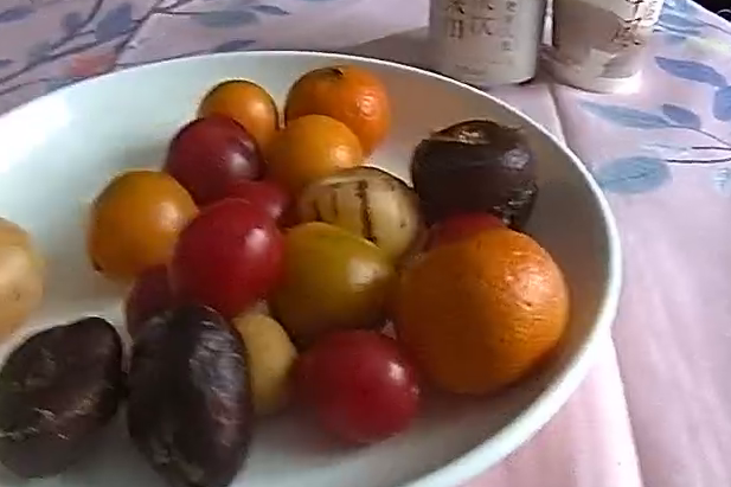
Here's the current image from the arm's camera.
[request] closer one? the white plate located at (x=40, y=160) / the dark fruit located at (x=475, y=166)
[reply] dark fruit
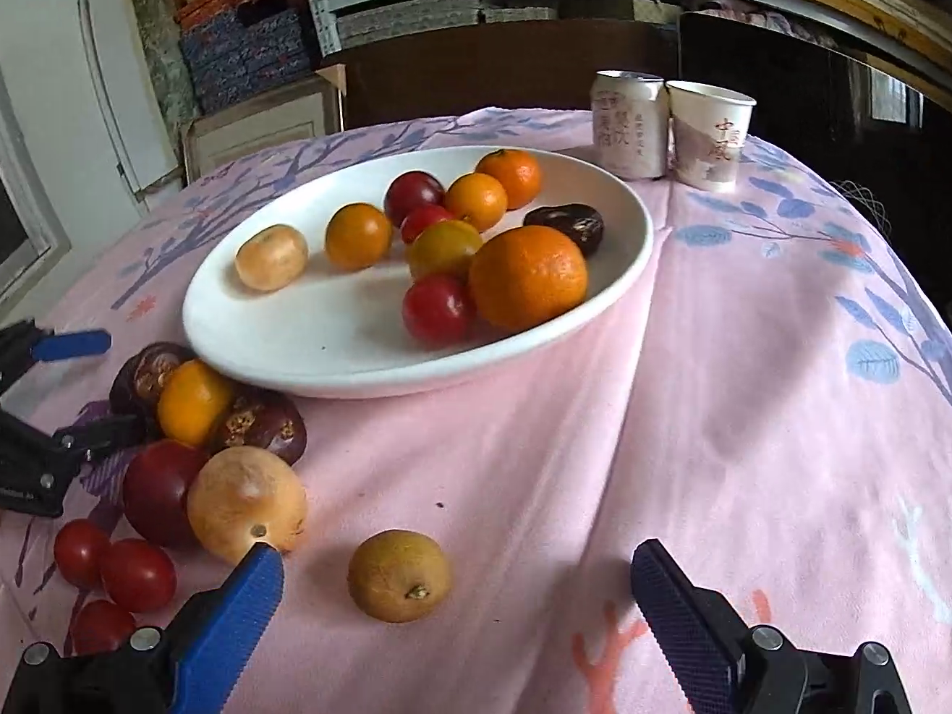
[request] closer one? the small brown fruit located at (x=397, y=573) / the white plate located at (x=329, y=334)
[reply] small brown fruit
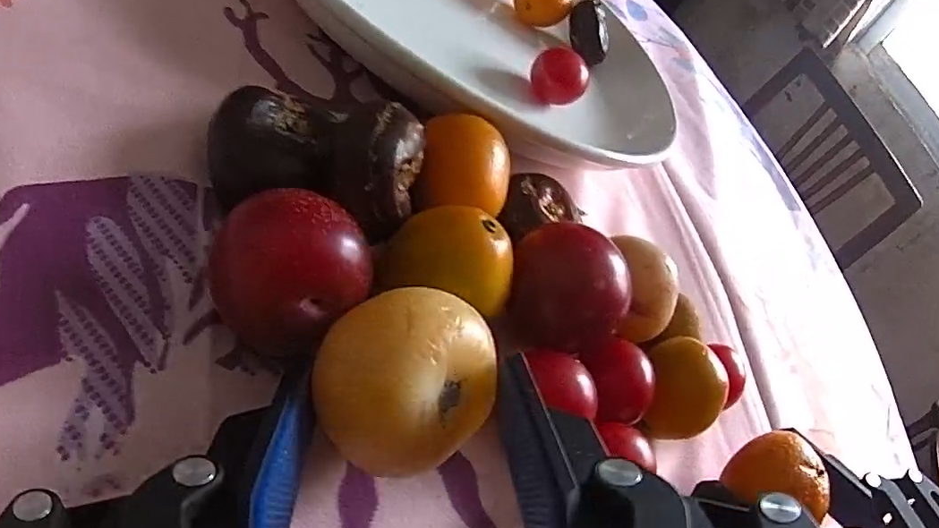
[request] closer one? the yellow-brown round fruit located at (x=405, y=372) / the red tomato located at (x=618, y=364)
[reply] yellow-brown round fruit
